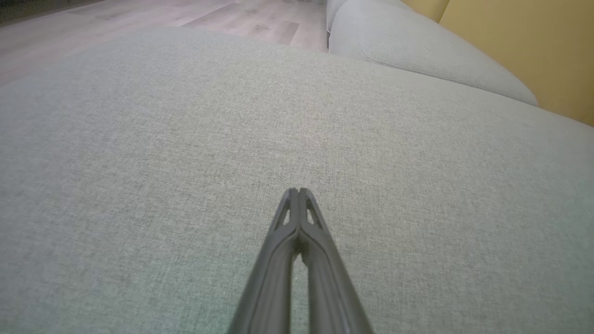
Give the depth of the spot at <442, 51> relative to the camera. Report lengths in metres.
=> Approx. 0.625m
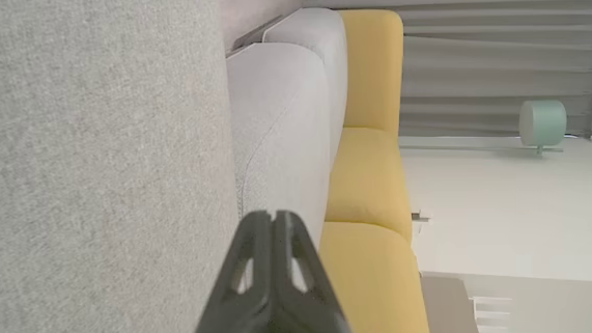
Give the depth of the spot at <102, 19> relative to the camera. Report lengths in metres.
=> Approx. 0.195m
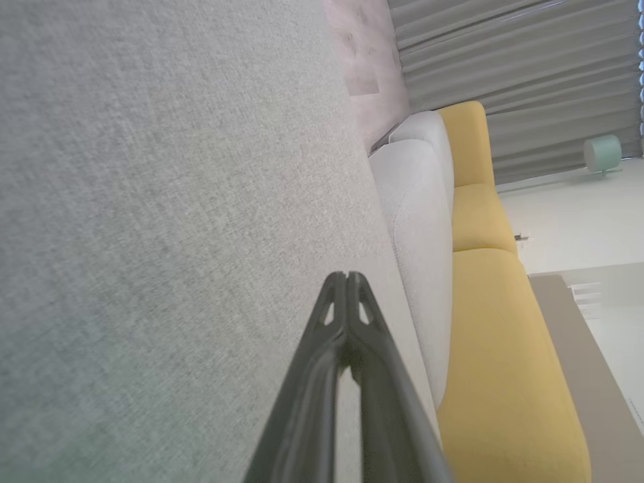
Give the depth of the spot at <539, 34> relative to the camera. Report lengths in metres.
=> Approx. 2.778m
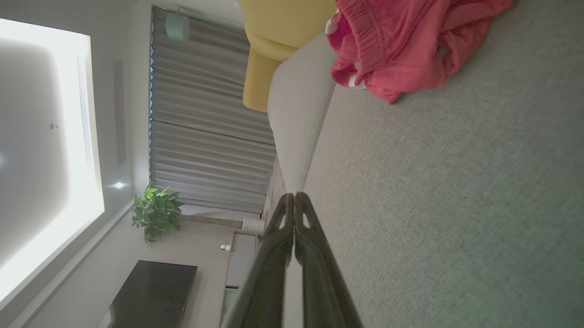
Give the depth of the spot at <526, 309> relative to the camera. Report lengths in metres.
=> Approx. 0.095m
